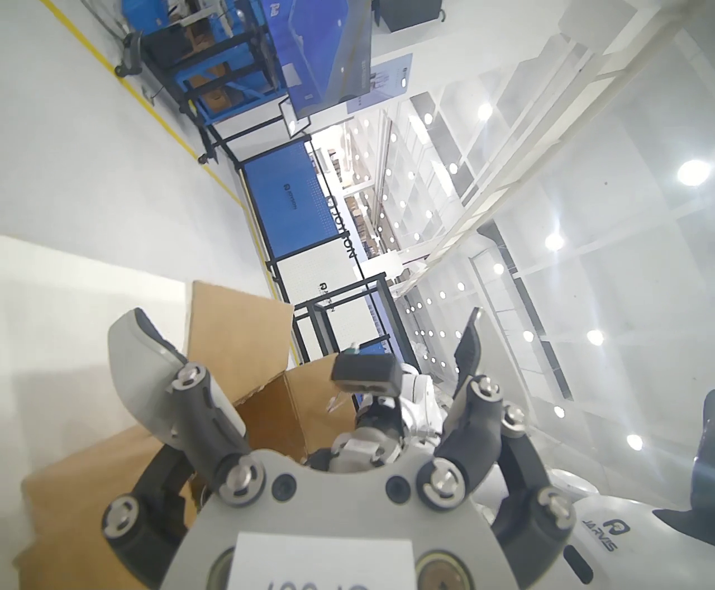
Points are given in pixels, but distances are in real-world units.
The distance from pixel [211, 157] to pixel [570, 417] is 7.81 metres.
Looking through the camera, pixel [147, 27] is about 2.05 metres away.
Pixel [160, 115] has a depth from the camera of 2.06 metres.
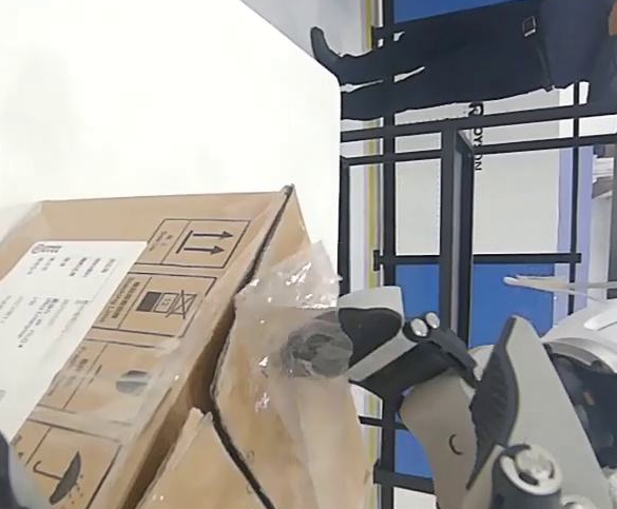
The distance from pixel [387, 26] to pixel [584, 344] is 3.35 metres.
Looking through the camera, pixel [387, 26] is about 3.26 metres away.
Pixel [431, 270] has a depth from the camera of 3.19 metres.
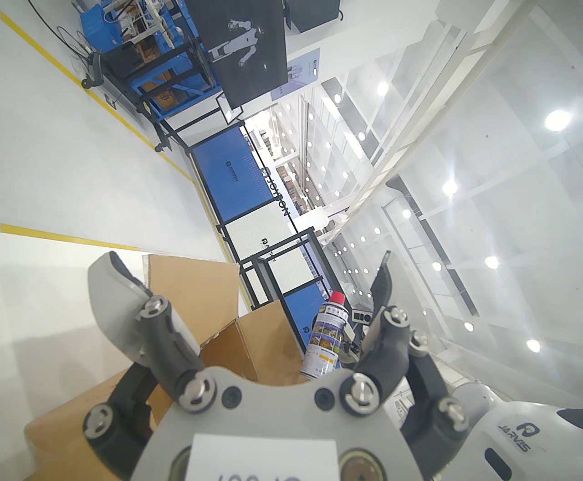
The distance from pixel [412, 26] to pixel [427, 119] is 1.85 metres.
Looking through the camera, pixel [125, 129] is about 2.07 metres away.
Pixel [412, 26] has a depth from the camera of 3.25 metres.
